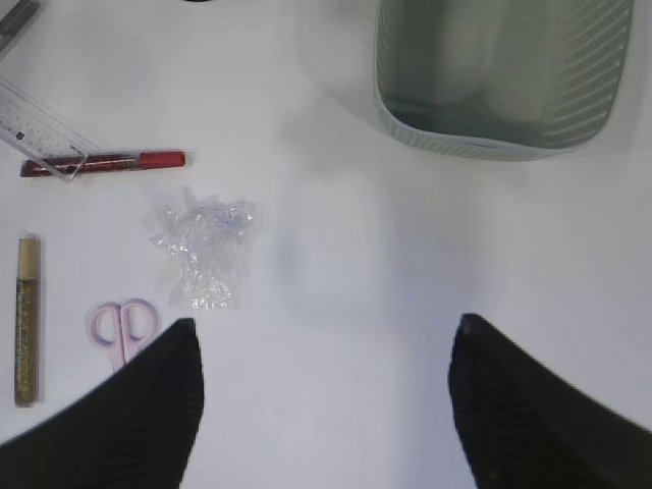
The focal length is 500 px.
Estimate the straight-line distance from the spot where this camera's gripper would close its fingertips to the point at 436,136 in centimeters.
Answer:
20.5

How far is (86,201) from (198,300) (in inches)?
4.83

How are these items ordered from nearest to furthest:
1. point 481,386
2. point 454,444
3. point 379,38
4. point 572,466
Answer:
point 572,466 → point 481,386 → point 379,38 → point 454,444

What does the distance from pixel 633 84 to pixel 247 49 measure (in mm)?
309

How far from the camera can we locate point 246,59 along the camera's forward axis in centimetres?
41.3

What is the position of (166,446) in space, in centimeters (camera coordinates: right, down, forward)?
(-3.1, 4.2, 9.6)

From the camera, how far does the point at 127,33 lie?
0.420 meters

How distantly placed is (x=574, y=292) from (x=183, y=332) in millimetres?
356

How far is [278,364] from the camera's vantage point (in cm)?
39.1

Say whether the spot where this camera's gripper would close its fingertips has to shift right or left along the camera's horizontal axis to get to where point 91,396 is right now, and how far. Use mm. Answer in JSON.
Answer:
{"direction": "left", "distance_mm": 38}

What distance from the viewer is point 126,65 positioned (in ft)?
1.369

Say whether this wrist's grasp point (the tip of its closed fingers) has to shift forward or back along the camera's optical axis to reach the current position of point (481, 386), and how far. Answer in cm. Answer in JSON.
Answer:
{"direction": "back", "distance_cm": 2.1}

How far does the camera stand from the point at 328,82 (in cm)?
40.9

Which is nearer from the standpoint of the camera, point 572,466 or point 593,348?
point 572,466

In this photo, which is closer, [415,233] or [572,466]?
[572,466]

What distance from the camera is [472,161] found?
0.397 metres

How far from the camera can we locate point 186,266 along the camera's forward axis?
0.400 meters

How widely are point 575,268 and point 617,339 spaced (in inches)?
2.41

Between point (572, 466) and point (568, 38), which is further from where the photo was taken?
point (568, 38)

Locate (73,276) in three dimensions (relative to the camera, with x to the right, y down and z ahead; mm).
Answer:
(-204, 41, 404)

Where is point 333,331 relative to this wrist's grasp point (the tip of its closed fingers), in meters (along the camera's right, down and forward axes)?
(0.006, 0.058, 0.270)

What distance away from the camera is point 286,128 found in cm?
40.7

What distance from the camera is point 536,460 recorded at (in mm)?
77

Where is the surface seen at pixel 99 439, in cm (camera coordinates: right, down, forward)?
(-3.2, 3.0, 7.1)

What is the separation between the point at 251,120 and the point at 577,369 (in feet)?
1.046

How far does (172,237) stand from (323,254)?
122 mm

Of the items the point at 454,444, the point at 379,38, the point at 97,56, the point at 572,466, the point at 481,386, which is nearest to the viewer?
the point at 572,466
